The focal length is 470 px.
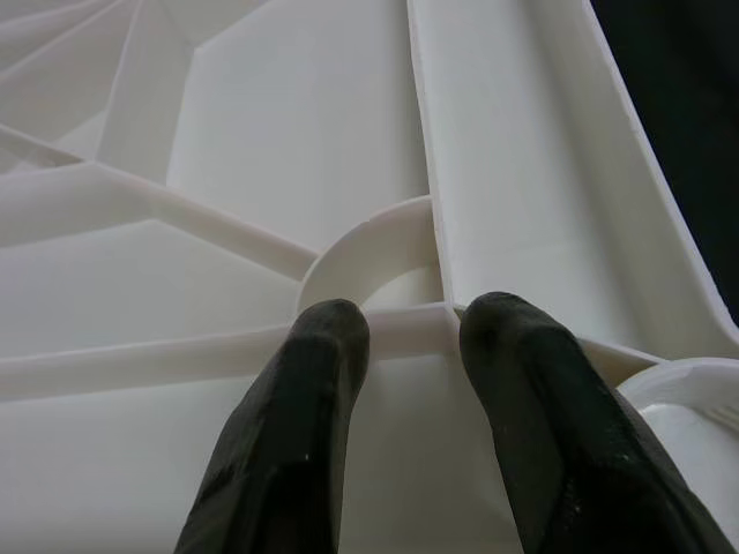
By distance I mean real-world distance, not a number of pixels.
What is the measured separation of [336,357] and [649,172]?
0.303 feet

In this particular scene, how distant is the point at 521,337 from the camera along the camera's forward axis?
2.95 inches

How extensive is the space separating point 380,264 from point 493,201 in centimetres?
3.9

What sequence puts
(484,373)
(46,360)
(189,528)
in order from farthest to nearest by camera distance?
(46,360), (484,373), (189,528)

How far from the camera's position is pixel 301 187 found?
0.504 ft

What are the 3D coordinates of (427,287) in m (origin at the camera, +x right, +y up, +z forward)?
(0.014, -0.003, 0.130)

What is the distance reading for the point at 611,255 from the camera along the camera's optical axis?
0.408 feet

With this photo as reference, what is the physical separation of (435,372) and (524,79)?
0.102 meters

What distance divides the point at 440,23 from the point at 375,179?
0.065m

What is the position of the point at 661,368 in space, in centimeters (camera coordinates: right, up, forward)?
(5.6, -1.8, 9.3)

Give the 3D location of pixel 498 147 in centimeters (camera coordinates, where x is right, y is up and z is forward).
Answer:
(3.7, 3.9, 14.4)

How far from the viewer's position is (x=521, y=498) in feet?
0.234

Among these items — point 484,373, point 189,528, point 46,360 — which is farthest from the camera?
point 46,360

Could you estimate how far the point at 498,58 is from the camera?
0.522 ft

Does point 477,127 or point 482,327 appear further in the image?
point 477,127

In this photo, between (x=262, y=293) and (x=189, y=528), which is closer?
(x=189, y=528)

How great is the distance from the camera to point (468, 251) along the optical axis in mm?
133

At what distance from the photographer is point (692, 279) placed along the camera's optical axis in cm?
10.0

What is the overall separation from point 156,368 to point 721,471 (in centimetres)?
13.2

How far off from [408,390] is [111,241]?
0.115 m

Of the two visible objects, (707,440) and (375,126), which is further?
(375,126)

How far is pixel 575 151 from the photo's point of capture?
0.137 meters

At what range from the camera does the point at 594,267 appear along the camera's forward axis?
0.416 ft
